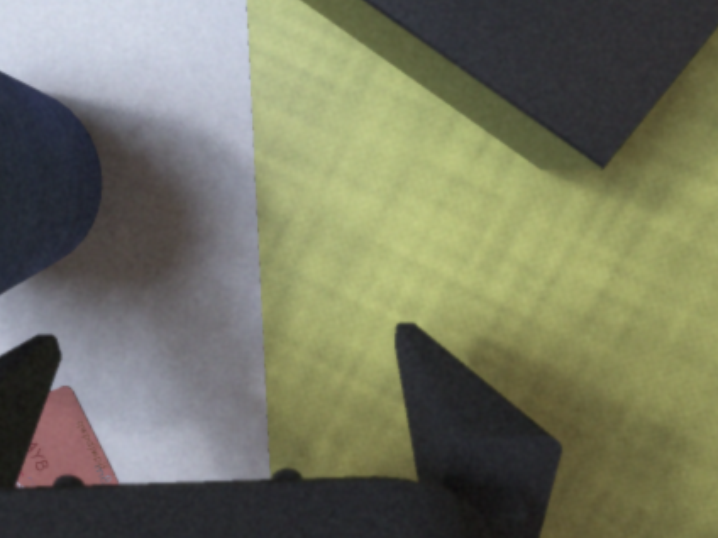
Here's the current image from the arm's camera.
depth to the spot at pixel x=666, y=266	18.1 cm.
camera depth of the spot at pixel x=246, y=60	17.2 cm.
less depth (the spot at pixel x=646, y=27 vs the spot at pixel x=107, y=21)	The spot at pixel x=646, y=27.
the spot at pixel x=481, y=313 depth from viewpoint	18.4 cm.
